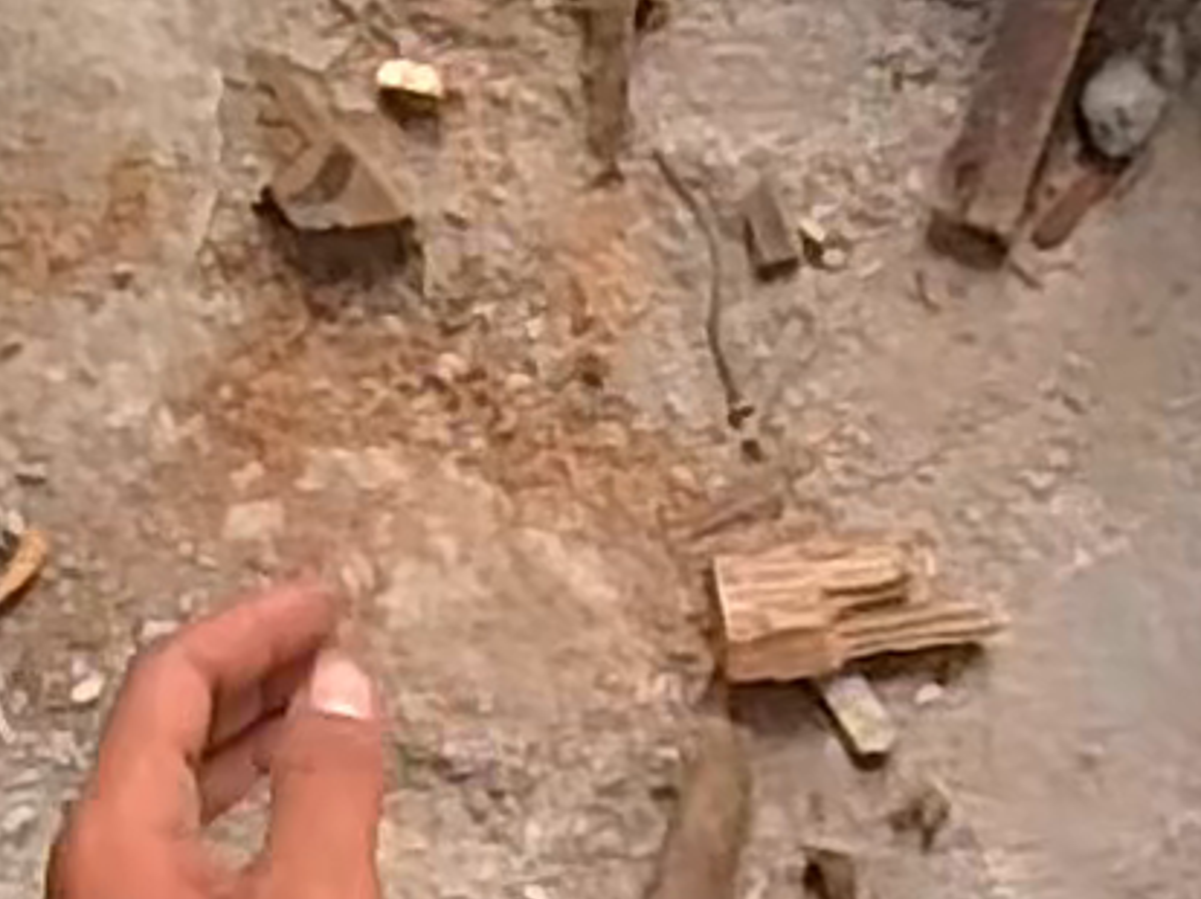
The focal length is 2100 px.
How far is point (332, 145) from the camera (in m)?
0.525
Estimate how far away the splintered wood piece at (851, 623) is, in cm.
52.8
